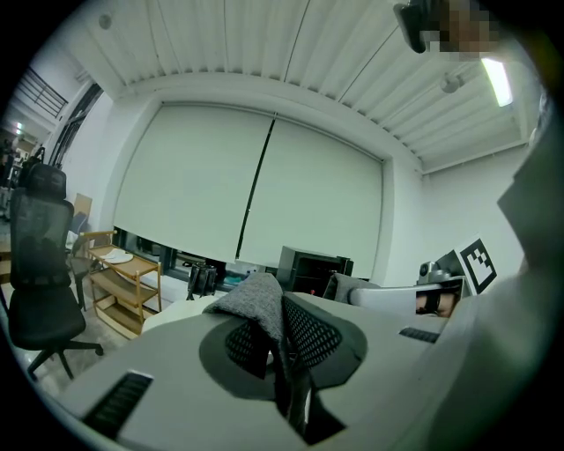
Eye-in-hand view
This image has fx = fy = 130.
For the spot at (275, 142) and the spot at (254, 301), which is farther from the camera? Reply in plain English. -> Of the spot at (275, 142) and the spot at (254, 301), the one sitting further away is the spot at (275, 142).
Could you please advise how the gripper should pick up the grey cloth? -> Pinch a raised fold gently
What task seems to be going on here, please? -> Handling a grey cloth with a gripper
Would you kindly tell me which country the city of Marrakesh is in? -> Morocco
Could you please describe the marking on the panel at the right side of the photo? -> It has a blocky black-and-white square pattern, like a fiducial marker.
